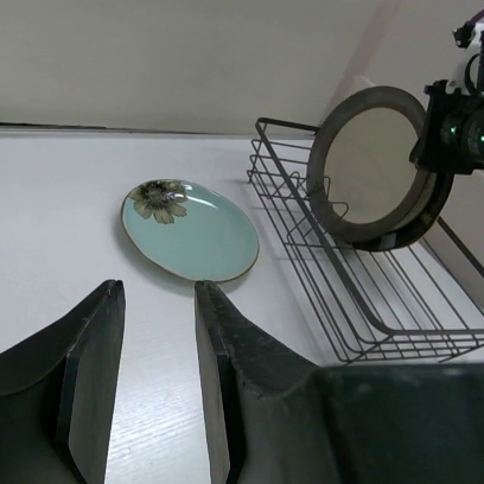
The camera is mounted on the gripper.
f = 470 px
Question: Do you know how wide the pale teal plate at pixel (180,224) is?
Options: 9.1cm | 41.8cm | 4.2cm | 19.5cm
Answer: 19.5cm

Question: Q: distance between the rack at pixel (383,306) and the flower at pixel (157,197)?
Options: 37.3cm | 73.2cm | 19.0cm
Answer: 37.3cm

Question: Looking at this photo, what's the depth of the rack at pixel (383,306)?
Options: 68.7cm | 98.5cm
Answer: 68.7cm

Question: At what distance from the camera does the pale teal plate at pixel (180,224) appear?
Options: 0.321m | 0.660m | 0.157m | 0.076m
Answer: 0.660m

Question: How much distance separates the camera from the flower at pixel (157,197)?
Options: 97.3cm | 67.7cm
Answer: 67.7cm

